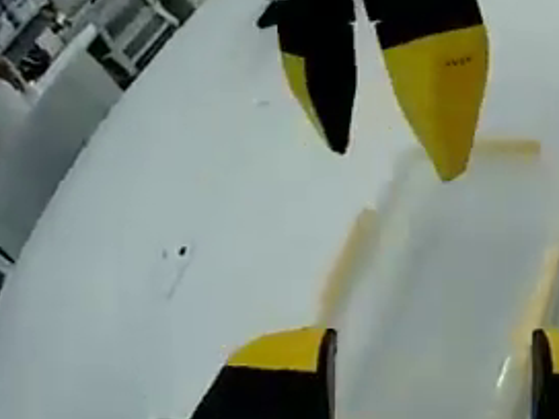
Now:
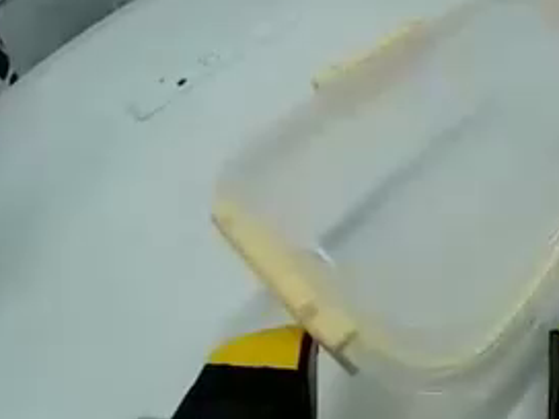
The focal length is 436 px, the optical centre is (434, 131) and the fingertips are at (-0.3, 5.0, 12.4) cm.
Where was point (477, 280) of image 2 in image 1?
[476, 374]
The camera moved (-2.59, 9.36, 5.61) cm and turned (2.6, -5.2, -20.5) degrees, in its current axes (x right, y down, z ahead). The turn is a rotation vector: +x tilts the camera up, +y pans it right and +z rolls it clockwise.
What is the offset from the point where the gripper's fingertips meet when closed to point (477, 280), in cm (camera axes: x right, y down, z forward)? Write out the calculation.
Match in image 1: (476, 374)
Lens distortion: too large to triangulate
Depth ≈ 15.0 cm
Right of the camera ≈ 1.6 cm
Down from the camera ≈ 5.4 cm
From the fingertips = (right, down, depth) − fingertips = (1.6, 5.4, 15.0) − (-0.3, 5.0, 12.4) = (1.9, 0.4, 2.6) cm
Between the fingers? no
